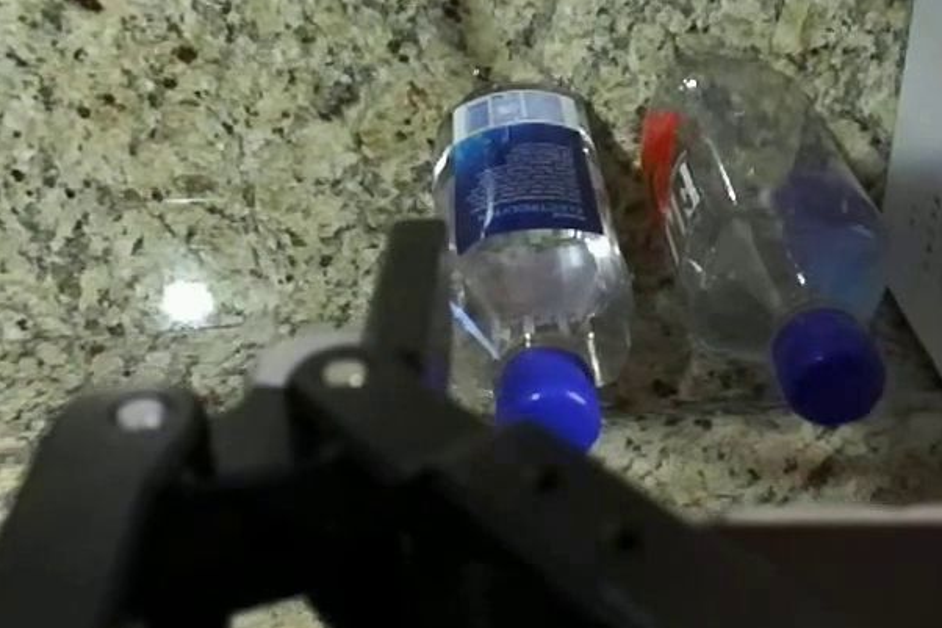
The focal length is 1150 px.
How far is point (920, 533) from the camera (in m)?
0.10
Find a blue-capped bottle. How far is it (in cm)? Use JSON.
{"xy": [764, 207], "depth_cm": 37.0}
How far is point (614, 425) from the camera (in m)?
0.43
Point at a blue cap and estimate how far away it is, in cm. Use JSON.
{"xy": [826, 351], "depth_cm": 32.8}
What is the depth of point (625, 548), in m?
0.08
